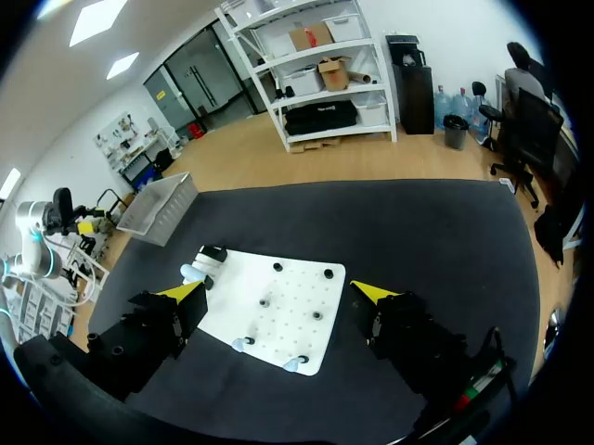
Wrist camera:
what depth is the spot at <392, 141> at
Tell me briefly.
1.61 meters from the camera.

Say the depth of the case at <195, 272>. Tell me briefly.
0.30 meters.

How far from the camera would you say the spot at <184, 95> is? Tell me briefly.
Depth: 3.35 meters.

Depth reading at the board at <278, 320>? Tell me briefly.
It's about 0.24 meters away.

